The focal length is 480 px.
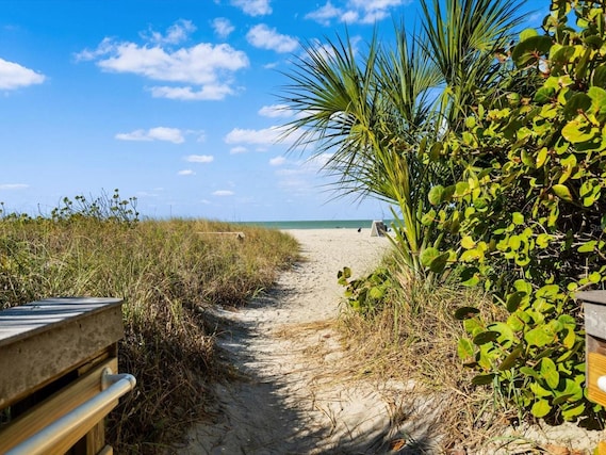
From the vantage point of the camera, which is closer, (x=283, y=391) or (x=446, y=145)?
(x=446, y=145)

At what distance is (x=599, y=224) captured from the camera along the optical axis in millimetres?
2915

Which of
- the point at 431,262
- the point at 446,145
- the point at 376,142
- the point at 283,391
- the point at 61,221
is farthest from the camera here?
the point at 61,221

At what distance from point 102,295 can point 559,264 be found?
2.98 meters

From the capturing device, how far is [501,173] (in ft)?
10.3

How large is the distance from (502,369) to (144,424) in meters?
1.91

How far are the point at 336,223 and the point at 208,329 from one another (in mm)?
72079

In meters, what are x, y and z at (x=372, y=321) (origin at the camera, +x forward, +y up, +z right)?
(4.49, -0.87, 0.64)

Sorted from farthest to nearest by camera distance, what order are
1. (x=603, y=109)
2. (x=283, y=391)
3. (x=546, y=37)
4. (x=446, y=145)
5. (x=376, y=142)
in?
(x=376, y=142) > (x=283, y=391) > (x=446, y=145) > (x=546, y=37) > (x=603, y=109)

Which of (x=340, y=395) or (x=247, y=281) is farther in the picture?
(x=247, y=281)

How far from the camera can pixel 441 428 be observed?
3.03 metres

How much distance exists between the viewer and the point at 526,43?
81.5 inches

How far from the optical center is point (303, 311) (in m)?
6.47

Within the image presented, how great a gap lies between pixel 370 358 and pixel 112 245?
2783 mm

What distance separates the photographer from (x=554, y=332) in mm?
2216

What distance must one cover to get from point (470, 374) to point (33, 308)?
9.27ft

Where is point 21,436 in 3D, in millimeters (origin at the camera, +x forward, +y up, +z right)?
(917, -403, -543)

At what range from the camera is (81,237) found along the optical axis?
16.4 ft

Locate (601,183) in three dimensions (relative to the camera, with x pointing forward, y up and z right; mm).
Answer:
(2296, 204, 1394)

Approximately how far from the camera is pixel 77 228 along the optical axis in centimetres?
553

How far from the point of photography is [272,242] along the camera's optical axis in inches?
495

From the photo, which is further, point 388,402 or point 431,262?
point 388,402

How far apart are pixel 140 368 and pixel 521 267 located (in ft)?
8.01
